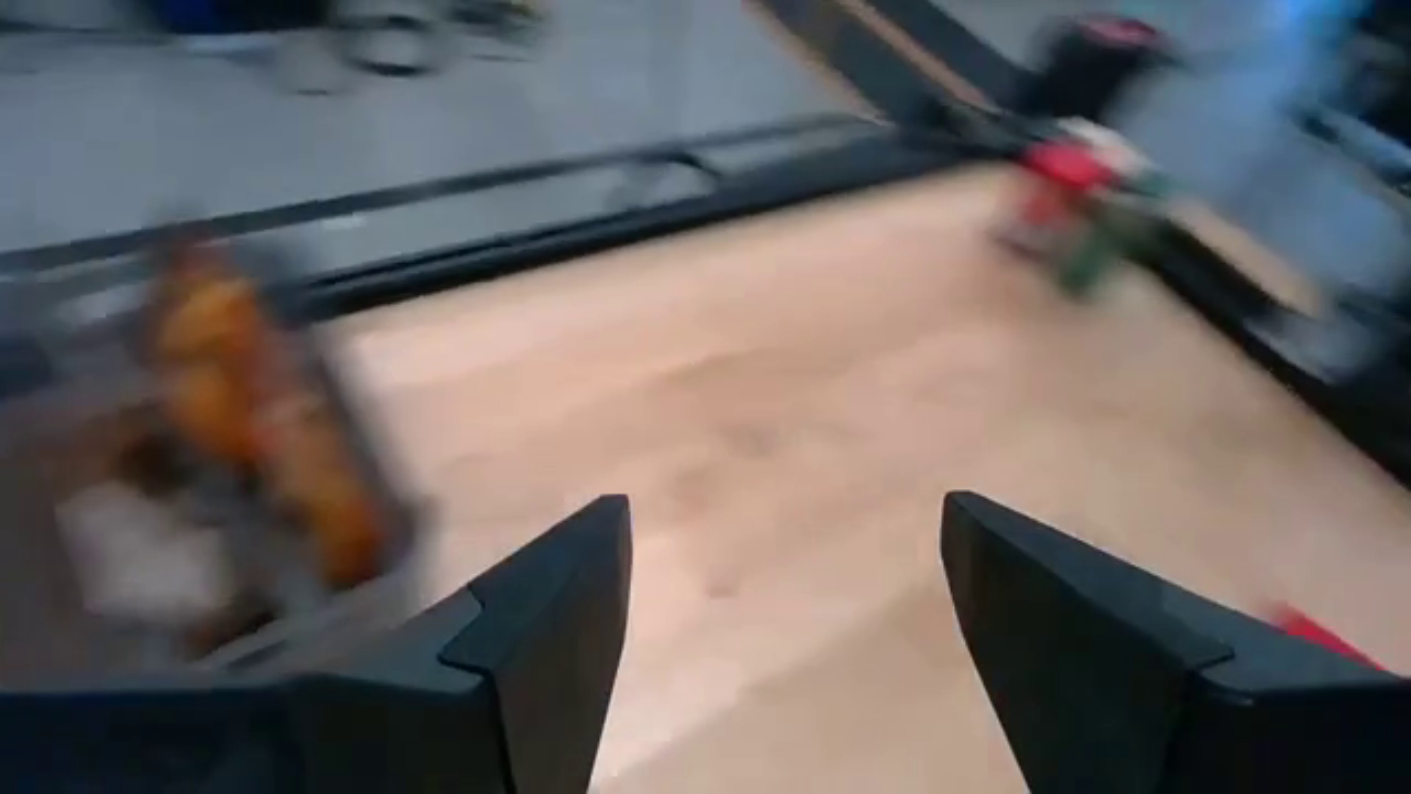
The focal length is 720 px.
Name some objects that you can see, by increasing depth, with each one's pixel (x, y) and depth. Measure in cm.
- orange plush toy: [311, 466], 31.0 cm
- orange plush toy: [210, 329], 31.1 cm
- white crumpled object: [135, 559], 31.3 cm
- green object: [1121, 219], 53.4 cm
- red object: [1065, 173], 55.8 cm

